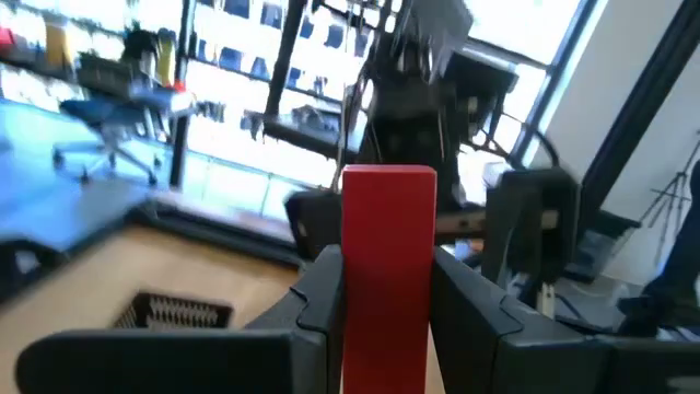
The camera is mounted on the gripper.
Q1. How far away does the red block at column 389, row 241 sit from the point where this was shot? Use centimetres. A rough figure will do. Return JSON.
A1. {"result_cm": 9}

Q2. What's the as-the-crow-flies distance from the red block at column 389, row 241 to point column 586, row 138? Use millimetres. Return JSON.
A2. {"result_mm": 3385}

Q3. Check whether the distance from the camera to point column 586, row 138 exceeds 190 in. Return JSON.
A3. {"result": false}

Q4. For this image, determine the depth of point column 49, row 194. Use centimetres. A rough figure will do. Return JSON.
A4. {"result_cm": 225}

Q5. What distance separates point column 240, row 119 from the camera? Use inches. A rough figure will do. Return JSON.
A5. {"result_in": 126}

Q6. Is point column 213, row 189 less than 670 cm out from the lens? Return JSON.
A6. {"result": true}

